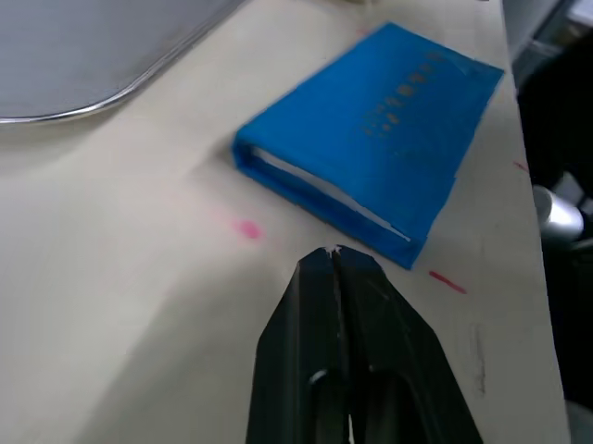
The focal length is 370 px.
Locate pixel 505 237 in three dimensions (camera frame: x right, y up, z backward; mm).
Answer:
(102, -8, -178)

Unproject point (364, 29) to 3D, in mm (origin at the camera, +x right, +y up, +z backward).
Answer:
(52, 150, -283)

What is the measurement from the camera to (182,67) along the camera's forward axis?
19.3cm

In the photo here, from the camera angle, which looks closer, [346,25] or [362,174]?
[362,174]

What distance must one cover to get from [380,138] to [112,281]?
0.119 meters

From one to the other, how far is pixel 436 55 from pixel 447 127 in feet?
0.263

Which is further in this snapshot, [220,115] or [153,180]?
[220,115]

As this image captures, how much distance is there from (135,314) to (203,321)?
0.020m

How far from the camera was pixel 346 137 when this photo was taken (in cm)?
15.5

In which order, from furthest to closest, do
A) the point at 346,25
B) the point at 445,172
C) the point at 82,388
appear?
the point at 346,25 → the point at 445,172 → the point at 82,388

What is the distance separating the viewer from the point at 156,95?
0.175m

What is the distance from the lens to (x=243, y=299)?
0.122 meters

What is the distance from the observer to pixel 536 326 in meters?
0.150

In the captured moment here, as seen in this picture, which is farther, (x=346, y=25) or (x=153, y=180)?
(x=346, y=25)

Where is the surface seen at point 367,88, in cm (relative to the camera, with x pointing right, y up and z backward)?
(3.6, 6.9, -18.9)

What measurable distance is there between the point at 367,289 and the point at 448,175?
104mm

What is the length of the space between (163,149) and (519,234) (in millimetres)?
175

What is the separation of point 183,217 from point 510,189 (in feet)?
0.577

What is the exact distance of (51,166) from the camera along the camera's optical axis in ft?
0.450

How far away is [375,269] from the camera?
7.8cm

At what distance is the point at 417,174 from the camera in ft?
0.493

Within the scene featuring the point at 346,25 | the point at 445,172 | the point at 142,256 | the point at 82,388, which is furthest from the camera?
the point at 346,25

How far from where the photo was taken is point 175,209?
0.139m
